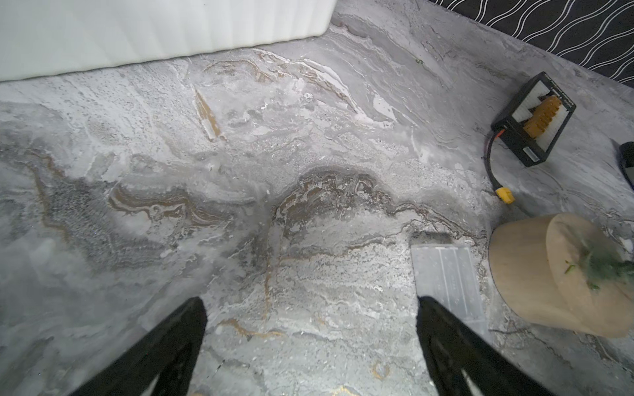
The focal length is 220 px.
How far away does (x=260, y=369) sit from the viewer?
0.153 metres

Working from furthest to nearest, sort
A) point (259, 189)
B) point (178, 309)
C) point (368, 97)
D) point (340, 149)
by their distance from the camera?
point (368, 97) > point (340, 149) > point (259, 189) > point (178, 309)

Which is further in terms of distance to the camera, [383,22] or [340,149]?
[383,22]

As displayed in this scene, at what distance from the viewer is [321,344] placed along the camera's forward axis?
0.547ft

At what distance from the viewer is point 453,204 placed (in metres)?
0.238

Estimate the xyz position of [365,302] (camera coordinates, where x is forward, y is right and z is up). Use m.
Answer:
(0.184, 0.044, -0.090)

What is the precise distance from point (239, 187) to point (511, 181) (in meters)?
0.317

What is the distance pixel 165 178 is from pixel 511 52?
521 millimetres

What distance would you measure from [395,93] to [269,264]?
0.755ft

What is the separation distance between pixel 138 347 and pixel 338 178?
175 mm

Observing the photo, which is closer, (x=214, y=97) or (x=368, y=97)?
(x=214, y=97)

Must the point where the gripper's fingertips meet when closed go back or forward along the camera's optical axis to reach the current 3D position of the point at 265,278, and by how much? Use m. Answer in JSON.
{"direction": "forward", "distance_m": 0.076}

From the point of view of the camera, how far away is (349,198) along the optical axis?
210mm

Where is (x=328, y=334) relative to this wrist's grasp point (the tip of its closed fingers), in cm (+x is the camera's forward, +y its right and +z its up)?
(7.5, 1.2, -5.6)

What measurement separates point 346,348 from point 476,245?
167 mm

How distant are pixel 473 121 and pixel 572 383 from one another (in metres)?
0.266

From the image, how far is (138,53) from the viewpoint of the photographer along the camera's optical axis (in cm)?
18.4

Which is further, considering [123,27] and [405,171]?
[405,171]

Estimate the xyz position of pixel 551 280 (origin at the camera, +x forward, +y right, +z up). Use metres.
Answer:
(0.177, 0.191, -0.070)

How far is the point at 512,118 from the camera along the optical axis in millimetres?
277

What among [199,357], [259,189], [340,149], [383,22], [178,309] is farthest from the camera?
[383,22]

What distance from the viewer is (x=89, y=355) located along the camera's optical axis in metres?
0.135

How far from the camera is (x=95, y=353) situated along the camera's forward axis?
136 millimetres

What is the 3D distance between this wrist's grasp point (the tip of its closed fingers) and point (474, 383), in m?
0.056

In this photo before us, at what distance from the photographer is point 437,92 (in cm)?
28.7

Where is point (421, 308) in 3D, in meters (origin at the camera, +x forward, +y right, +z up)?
(0.093, 0.046, -0.048)

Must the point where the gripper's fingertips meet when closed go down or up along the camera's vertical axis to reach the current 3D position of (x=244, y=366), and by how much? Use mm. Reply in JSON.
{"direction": "down", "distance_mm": 64}
